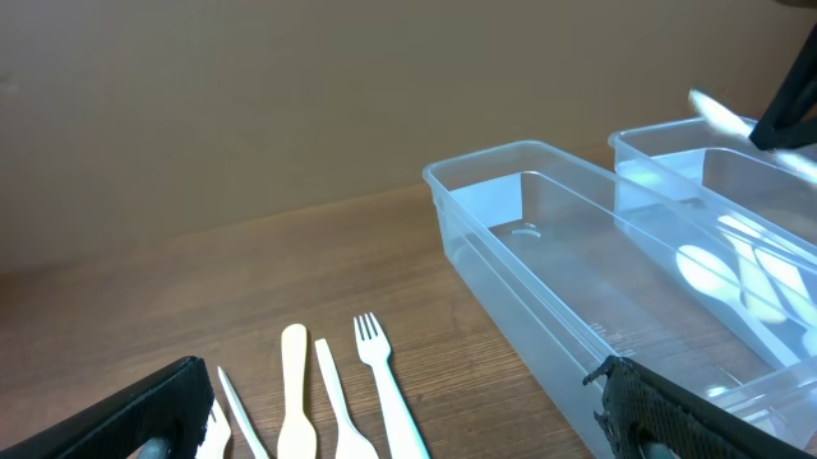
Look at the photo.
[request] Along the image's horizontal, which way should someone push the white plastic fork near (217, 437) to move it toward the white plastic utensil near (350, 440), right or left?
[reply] right
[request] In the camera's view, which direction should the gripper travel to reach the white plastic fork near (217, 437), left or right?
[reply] left
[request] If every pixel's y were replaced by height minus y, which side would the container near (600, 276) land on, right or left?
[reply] right
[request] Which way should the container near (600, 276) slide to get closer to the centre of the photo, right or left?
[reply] left
